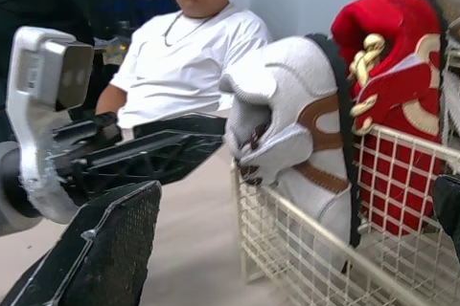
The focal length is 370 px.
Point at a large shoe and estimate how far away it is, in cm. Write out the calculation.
Position in the image: (289, 139)
Endpoints: (230, 150), (350, 138)
Apparent size = sqrt((350 - 230)**2 + (150 - 138)**2) = 121 px
True size ~ 7.0 cm
Depth = focal length * true size / apparent size = 370 * 7.0 / 121 = 21.4 cm
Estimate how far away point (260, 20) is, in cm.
97.2
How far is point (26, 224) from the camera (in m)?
0.238
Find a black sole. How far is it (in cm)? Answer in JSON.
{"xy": [328, 46], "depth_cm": 21.2}
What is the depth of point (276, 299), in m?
0.286
